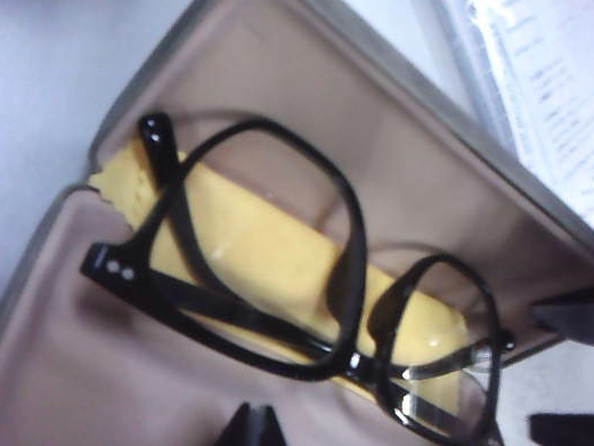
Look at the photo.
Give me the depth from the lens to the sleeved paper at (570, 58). 24.2 centimetres
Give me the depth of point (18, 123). 12.3 centimetres
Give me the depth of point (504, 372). 21.9 centimetres
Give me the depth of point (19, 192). 12.2 centimetres
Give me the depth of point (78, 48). 13.0 centimetres
